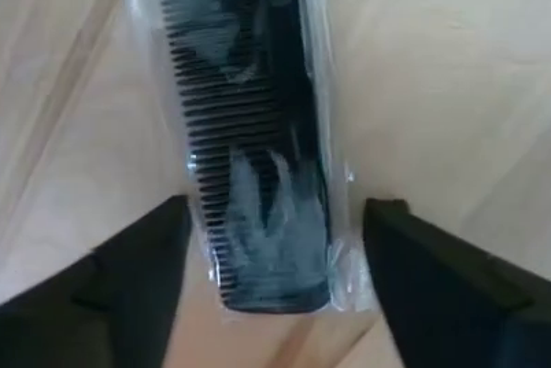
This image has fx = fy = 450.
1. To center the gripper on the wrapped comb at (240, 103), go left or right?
Left
